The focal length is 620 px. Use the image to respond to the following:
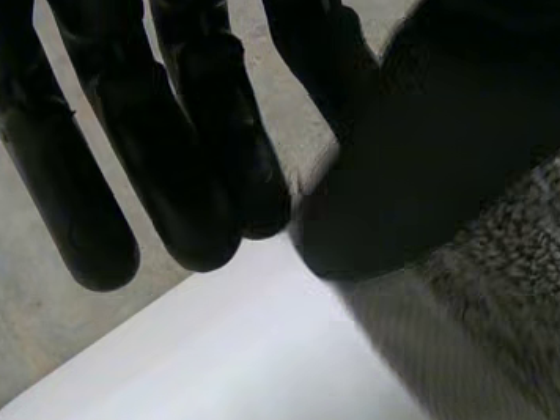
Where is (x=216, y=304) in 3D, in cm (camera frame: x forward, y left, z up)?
(43.7, 4.5, -6.8)

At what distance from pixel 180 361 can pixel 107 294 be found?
193mm

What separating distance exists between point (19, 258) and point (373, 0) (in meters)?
0.38

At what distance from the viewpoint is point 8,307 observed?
0.53 metres

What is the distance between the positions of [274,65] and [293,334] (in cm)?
30.5

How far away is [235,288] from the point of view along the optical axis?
442mm

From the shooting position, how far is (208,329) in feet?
1.31

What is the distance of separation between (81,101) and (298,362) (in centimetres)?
33.3

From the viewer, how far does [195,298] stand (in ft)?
1.58

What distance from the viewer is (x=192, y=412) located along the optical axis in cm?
29.9

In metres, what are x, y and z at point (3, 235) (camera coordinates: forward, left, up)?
(0.518, 0.232, -0.022)

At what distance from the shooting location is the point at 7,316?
526 millimetres

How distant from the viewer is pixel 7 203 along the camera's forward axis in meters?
0.52

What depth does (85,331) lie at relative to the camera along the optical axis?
54.2 centimetres

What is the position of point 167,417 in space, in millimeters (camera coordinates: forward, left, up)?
(310, 58, -107)

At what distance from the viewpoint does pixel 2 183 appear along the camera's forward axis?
0.51m
